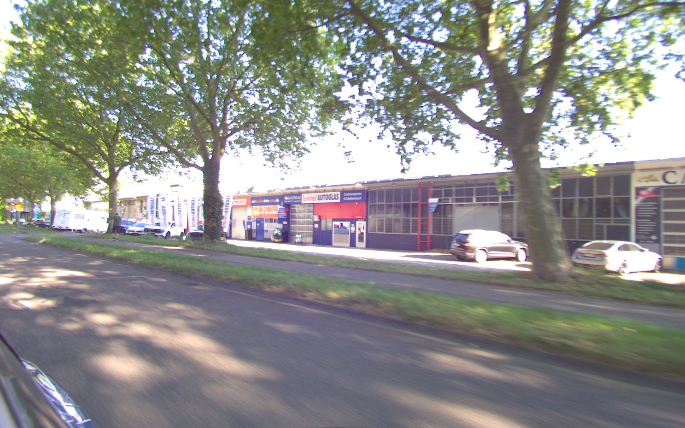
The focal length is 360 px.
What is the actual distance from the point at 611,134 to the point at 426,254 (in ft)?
53.6

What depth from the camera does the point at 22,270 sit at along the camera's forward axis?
1309 centimetres

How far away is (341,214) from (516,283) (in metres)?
23.5

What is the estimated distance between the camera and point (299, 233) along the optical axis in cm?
3853

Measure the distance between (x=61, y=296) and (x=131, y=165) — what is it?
23.9 metres

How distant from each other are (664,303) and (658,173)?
15920 millimetres

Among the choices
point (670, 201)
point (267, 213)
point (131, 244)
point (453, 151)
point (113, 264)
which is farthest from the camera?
point (267, 213)

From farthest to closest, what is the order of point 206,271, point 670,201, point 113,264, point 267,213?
point 267,213
point 670,201
point 113,264
point 206,271

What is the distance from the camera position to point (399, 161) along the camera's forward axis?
16874 millimetres

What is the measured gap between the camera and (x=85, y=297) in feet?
26.4

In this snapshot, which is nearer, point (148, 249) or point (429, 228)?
point (148, 249)

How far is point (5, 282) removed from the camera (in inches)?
402

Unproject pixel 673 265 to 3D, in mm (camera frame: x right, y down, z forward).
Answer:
(16585, 2527, 17585)

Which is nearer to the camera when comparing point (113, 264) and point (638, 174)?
point (113, 264)

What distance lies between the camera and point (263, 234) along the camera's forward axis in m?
39.0

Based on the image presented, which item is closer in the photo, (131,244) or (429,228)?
(429,228)

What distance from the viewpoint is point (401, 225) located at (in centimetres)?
2764

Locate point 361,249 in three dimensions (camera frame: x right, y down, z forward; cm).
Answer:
(228, 330, 3303)

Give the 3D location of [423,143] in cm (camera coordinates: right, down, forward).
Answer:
(405, -314, 1673)

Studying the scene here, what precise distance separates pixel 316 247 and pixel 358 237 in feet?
16.2

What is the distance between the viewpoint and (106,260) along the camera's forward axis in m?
15.1

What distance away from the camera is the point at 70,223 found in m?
39.9

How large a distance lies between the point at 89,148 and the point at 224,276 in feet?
89.3
